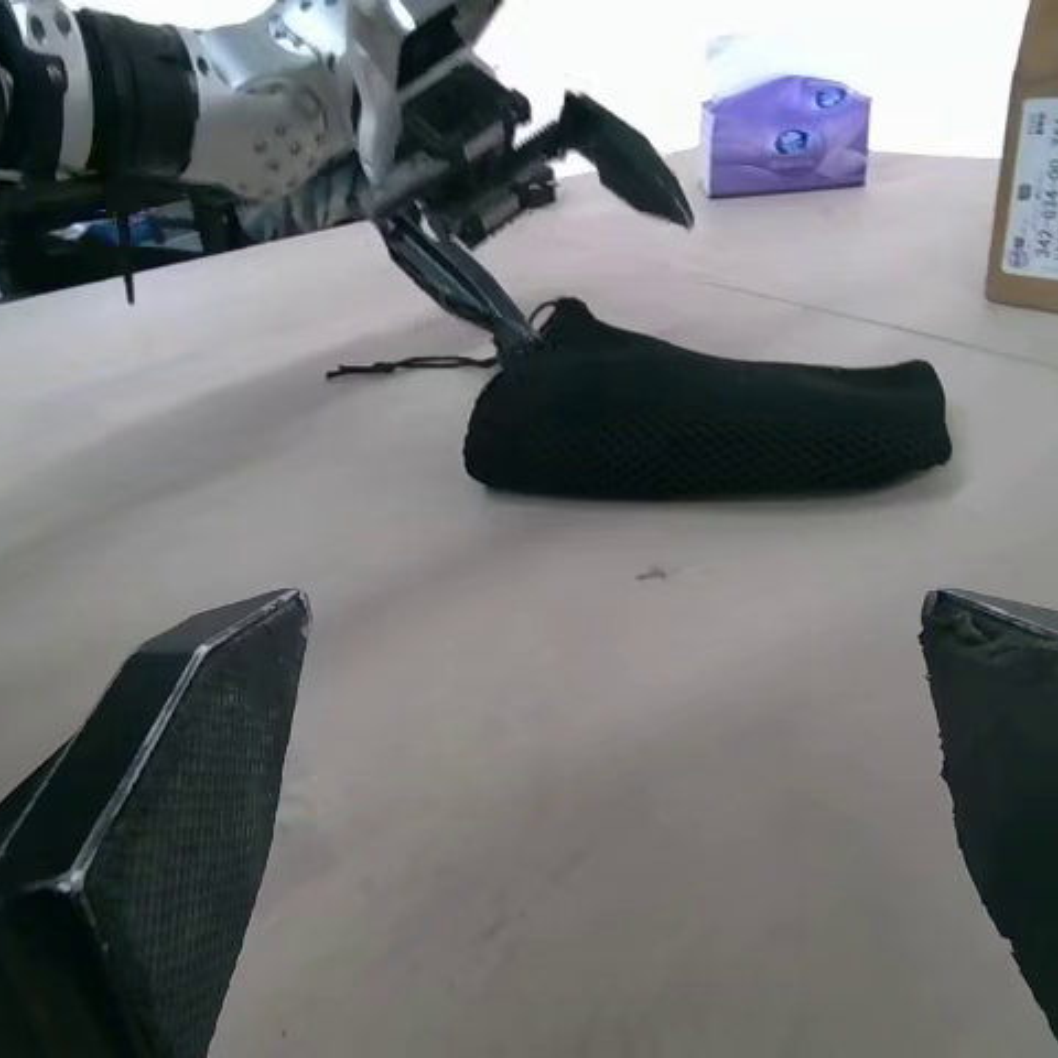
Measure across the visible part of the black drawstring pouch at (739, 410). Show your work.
Actual span: about 14.6 cm
Edge pixels: (483, 391), (946, 427)
Span in pixels = sqrt((946 - 483)^2 + (427 - 391)^2) = 464 px
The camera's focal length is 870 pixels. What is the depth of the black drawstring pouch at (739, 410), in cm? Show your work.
Depth = focal length * actual span / span in pixels = 870 * 14.6 / 464 = 27.4 cm
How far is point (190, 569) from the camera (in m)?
0.27
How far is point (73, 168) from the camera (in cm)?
30.6
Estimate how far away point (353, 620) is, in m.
0.24
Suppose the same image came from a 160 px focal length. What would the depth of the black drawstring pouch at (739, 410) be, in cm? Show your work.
Depth = focal length * actual span / span in pixels = 160 * 14.6 / 464 = 5.0 cm
